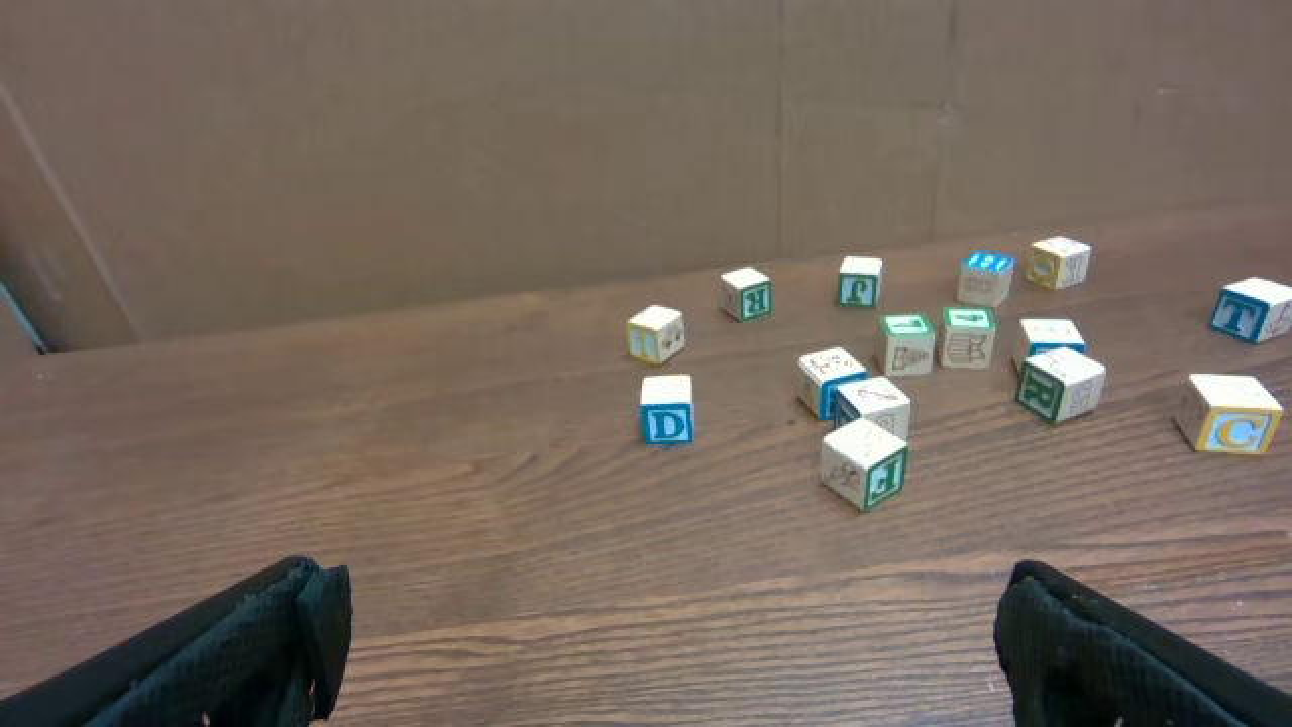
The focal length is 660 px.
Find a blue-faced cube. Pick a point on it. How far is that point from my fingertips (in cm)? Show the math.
Where the fingertips would meet: at (641, 597), depth ~ 9.5 cm
Blue-faced cube: at (1254, 303), depth ~ 41.4 cm
Ahead = object depth - fingertip depth = 41.4 - 9.5 = 31.9 cm
Right of the fingertips ~ 38.8 cm
Down from the fingertips ~ -7.3 cm
Distance = sqrt(ahead**2 + right**2 + down**2) = sqrt(31.9**2 + 38.8**2 + (-7.3)**2) = 50.8 cm
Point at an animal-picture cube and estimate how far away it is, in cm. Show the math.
Location: (1060, 380)
Edge pixels: (1044, 416), (1076, 351)
Size in the image = sqrt((1076 - 1044)**2 + (416 - 351)**2) = 72 px
Physical size ~ 4.2 cm
Distance = focal length * physical size / size in the image = 660 * 4.2 / 72 = 38.5 cm
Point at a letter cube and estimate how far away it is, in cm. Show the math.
Location: (1232, 412)
Edge pixels: (1226, 453), (1230, 376)
Size in the image = sqrt((1230 - 1226)**2 + (453 - 376)**2) = 77 px
Physical size ~ 4.0 cm
Distance = focal length * physical size / size in the image = 660 * 4.0 / 77 = 34.3 cm
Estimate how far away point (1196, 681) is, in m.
0.062
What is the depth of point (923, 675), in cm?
25.0
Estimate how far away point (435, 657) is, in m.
0.283
